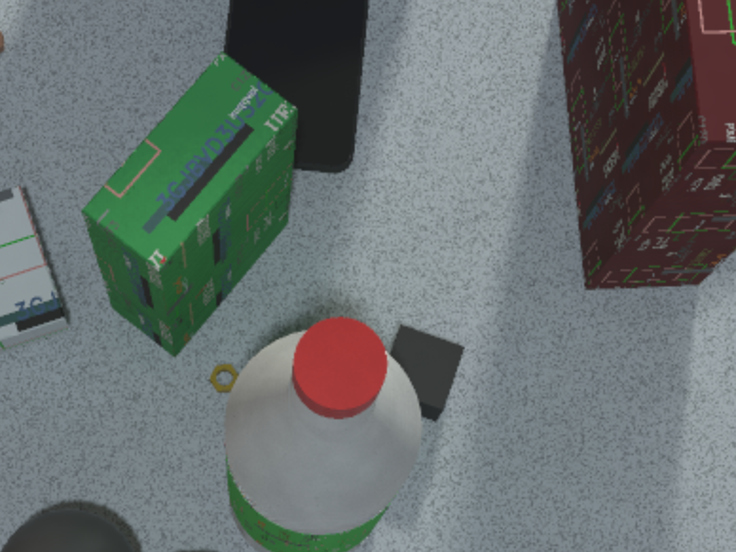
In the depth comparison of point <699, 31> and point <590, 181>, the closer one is point <699, 31>.
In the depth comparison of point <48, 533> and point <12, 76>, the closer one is point <48, 533>.
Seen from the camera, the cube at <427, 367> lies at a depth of 807 mm.
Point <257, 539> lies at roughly 762 mm from the camera.
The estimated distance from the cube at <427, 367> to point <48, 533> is 195 mm.
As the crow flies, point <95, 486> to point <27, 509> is 34 mm.
